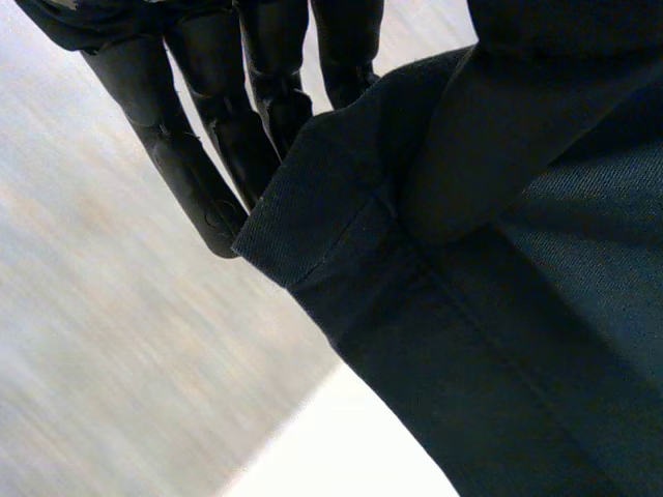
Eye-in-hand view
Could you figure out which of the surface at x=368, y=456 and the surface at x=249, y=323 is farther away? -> surface at x=249, y=323
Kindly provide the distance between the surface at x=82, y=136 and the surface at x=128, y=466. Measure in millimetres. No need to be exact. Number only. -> 425
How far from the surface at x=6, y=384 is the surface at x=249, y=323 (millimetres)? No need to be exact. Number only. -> 289
